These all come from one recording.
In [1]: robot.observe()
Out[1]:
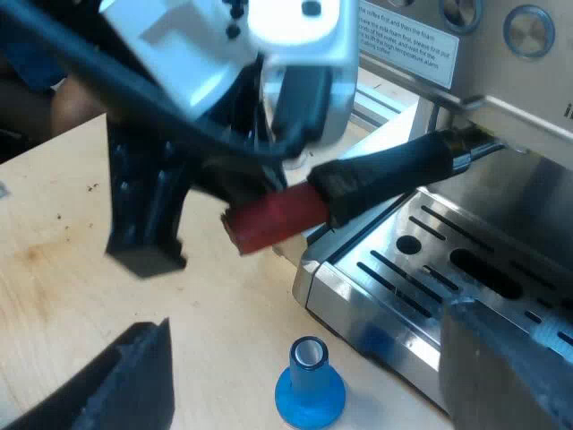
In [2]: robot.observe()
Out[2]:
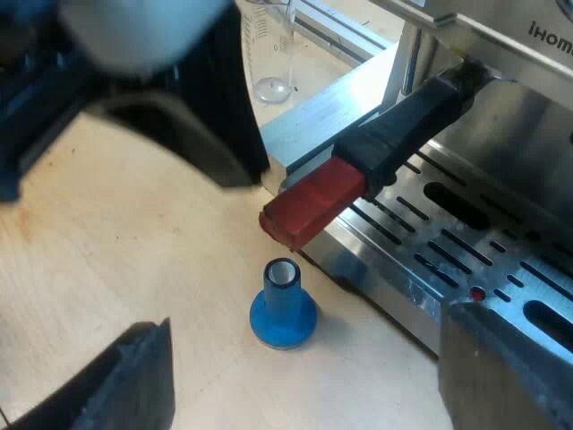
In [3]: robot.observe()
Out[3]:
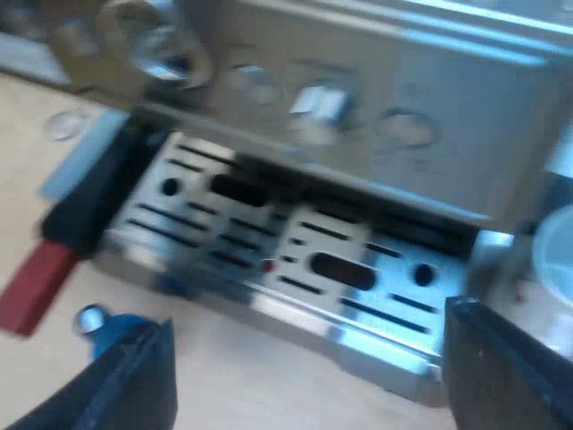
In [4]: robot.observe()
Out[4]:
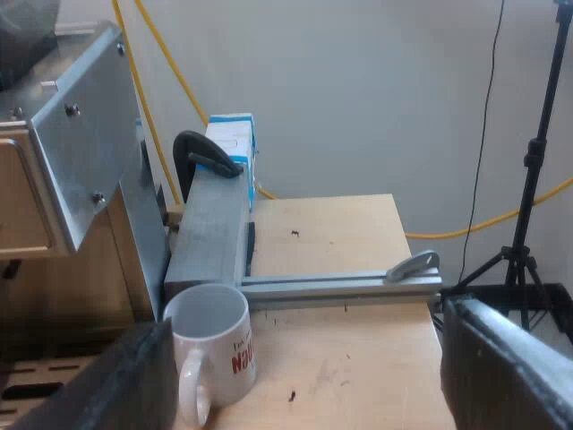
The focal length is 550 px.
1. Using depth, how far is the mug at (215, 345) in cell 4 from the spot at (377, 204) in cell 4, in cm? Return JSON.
{"answer_cm": 43.1}
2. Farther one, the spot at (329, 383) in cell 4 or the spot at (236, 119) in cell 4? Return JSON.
{"answer": "spot at (236, 119) in cell 4"}
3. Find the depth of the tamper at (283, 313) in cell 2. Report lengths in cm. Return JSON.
{"answer_cm": 38.1}
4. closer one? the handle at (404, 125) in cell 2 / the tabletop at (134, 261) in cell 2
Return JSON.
{"answer": "handle"}
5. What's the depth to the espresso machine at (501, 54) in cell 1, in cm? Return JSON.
{"answer_cm": 21.8}
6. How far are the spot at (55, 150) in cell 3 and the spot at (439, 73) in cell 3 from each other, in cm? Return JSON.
{"answer_cm": 50.0}
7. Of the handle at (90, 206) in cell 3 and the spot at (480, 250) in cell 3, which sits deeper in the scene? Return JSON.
{"answer": "spot at (480, 250) in cell 3"}
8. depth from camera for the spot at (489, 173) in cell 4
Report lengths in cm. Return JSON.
{"answer_cm": 140.9}
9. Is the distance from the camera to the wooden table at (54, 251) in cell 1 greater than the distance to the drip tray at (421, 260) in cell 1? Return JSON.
{"answer": true}
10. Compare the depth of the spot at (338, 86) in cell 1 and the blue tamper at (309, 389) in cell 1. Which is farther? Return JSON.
{"answer": "blue tamper at (309, 389) in cell 1"}
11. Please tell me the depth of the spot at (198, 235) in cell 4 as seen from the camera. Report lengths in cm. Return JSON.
{"answer_cm": 66.3}
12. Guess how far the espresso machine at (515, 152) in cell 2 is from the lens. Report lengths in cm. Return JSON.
{"answer_cm": 40.1}
